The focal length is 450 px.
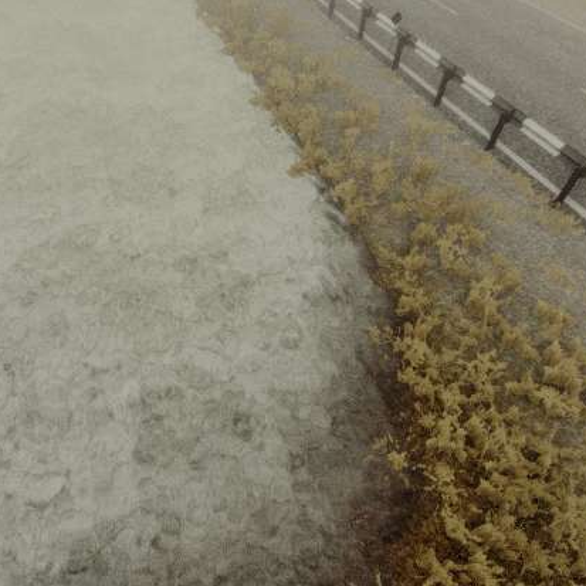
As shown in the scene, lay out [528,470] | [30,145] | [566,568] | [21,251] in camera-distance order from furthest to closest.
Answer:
1. [30,145]
2. [21,251]
3. [528,470]
4. [566,568]

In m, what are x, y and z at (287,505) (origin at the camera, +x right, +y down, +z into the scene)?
(-0.08, 2.48, 5.31)

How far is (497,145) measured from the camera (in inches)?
399

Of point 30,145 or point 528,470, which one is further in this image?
point 30,145

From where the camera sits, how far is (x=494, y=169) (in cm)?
975

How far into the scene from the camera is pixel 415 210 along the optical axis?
8.65 metres

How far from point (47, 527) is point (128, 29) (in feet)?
49.5

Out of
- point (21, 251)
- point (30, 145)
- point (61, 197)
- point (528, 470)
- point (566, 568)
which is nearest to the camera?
point (566, 568)

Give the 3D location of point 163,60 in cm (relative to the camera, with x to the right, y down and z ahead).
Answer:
(-389, -695, 1332)

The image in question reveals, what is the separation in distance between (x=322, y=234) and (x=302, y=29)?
8926 millimetres

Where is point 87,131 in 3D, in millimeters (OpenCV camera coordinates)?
(-4905, -3839, 10465)

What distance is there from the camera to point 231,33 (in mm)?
13595

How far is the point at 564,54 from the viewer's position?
529 inches

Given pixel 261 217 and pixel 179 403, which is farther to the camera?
pixel 261 217

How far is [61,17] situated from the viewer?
48.4 feet

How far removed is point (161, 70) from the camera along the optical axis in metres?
12.9

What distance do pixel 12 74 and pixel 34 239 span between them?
23.4ft

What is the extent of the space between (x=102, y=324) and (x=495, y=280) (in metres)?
6.21

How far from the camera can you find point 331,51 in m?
12.7

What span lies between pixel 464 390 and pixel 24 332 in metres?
6.46

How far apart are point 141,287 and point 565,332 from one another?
6474 mm

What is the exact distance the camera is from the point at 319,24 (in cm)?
1436

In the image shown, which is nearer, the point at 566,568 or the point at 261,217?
the point at 566,568
